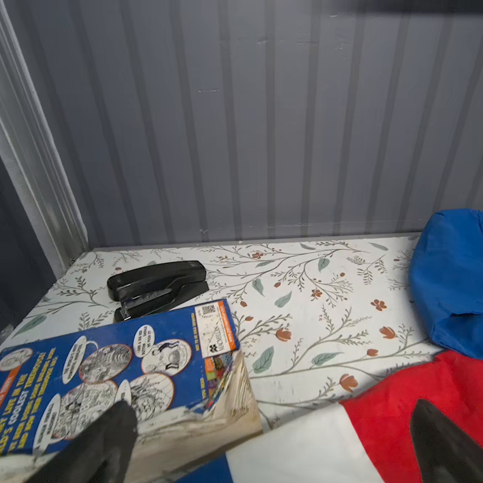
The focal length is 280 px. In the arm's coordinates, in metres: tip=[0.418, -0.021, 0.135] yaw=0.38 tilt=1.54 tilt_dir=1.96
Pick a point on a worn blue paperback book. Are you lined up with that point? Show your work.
Worn blue paperback book: pixel (93, 376)
Going straight down, the gripper lands: below the picture
Gap right in the picture ≈ -0.138 m
Gap up in the picture ≈ 0.088 m
Picture right, in the arm's axes = (cos(yaw), sin(yaw)) = (cos(0.38), sin(0.38)) = (0.929, 0.371)
Picture up, in the arm's axes = (-sin(yaw), cos(yaw)) = (-0.371, 0.929)
Move = gap right × picture right + gap up × picture up = -0.138 × (0.929, 0.371) + 0.088 × (-0.371, 0.929) = (-0.161, 0.031) m
Target = tip + move = (0.418, -0.021) + (-0.161, 0.031) = (0.257, 0.010) m
Distance to move = √((-0.161)² + 0.031²) = 0.164 m
Lined up (within 0.02 m)? 0.164 ≥ 0.02, so no
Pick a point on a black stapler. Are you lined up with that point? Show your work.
Black stapler: pixel (156, 285)
Going straight down, the gripper lands: below the picture
Gap right in the picture ≈ -0.122 m
Gap up in the picture ≈ 0.185 m
Picture right, in the arm's axes = (cos(yaw), sin(yaw)) = (cos(0.38), sin(0.38)) = (0.929, 0.371)
Picture up, in the arm's axes = (-sin(yaw), cos(yaw)) = (-0.371, 0.929)
Move = gap right × picture right + gap up × picture up = -0.122 × (0.929, 0.371) + 0.185 × (-0.371, 0.929) = (-0.182, 0.127) m
Target = tip + move = (0.418, -0.021) + (-0.182, 0.127) = (0.236, 0.106) m
Distance to move = √((-0.182)² + 0.127²) = 0.222 m
Lined up (within 0.02 m)? 0.222 ≥ 0.02, so no
